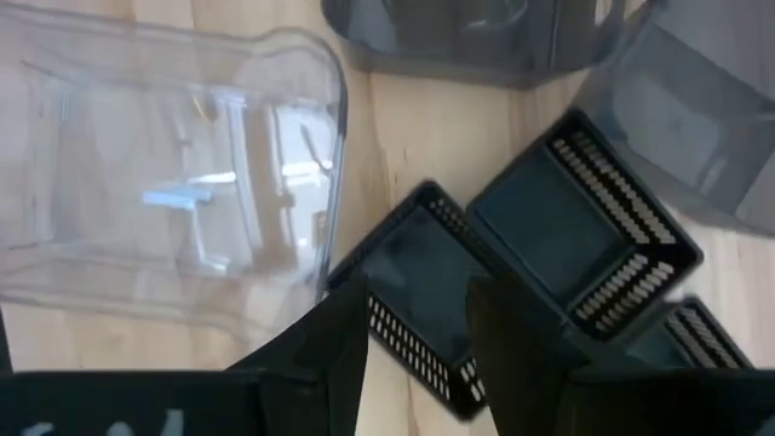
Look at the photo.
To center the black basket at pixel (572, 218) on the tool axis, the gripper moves 0.155m to the right and 0.065m down.
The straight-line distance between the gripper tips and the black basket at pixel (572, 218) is 0.284m.
